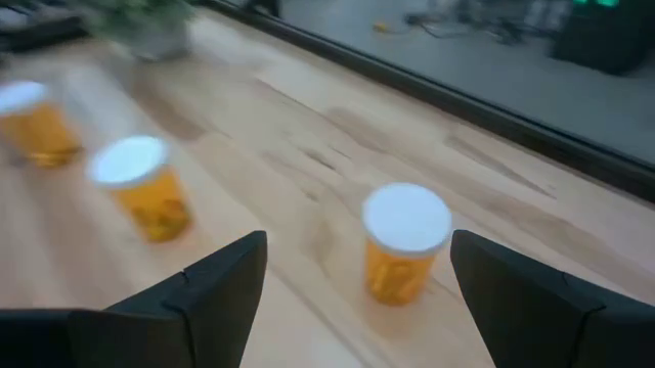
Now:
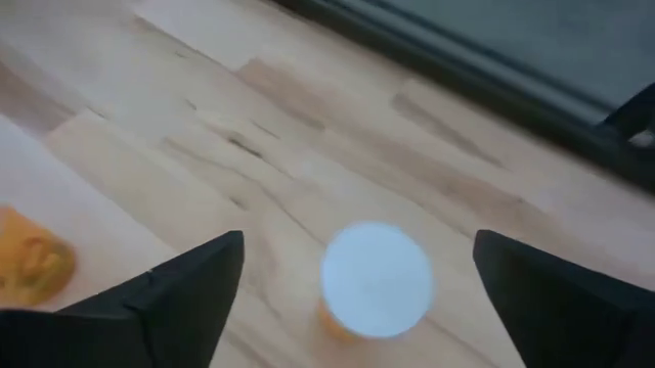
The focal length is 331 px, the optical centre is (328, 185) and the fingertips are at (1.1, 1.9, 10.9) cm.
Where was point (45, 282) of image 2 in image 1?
[173, 226]
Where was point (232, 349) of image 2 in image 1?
[299, 302]
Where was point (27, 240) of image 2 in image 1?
[165, 200]
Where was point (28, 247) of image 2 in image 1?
[165, 204]
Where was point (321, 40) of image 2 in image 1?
[394, 98]
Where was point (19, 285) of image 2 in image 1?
[160, 225]
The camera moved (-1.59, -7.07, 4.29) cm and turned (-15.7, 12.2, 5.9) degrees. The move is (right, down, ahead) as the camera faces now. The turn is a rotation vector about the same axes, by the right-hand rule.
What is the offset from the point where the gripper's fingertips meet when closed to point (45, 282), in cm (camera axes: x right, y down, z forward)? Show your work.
In image 1: (173, 226)
Lens distortion: small
With the camera's turn undone = (173, 226) rotated by (15.7, -12.2, -5.9) degrees = (78, 156)
Shift in y = 156 - 282 = -126 px
Pixels from centre = 156 - 185 = -29 px
Depth = (focal length * move down - pixels from centre * move ahead) / shift = (331 * (-7.07) - (-29) * 4.29) / (-126) = (-2340.17 - (-124.41)) / (-126) = -2215.76 / (-126) = 17.6 cm
Right of the camera ~ -15.3 cm
Down from the camera ~ 5.2 cm
From the fingertips = (right, down, depth) - fingertips = (-15.3, 5.2, 17.6) - (1.1, 1.9, 10.9) = (-16.4, 3.3, 6.7) cm
Between the fingers? no
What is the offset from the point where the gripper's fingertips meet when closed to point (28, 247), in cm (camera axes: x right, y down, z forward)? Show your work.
In image 1: (165, 204)
Lens distortion: small
With the camera's turn undone = (165, 204) rotated by (15.7, -12.2, -5.9) degrees = (60, 132)
Shift in y = 132 - 247 = -115 px
Pixels from centre = 132 - 185 = -53 px
Depth = (focal length * move down - pixels from centre * move ahead) / shift = (331 * (-7.07) - (-53) * 4.29) / (-115) = (-2340.17 - (-227.37)) / (-115) = -2112.8 / (-115) = 18.4 cm
Right of the camera ~ -17.0 cm
Down from the camera ~ 3.5 cm
From the fingertips = (right, down, depth) - fingertips = (-17.0, 3.5, 18.4) - (1.1, 1.9, 10.9) = (-18.1, 1.6, 7.5) cm
Between the fingers? no
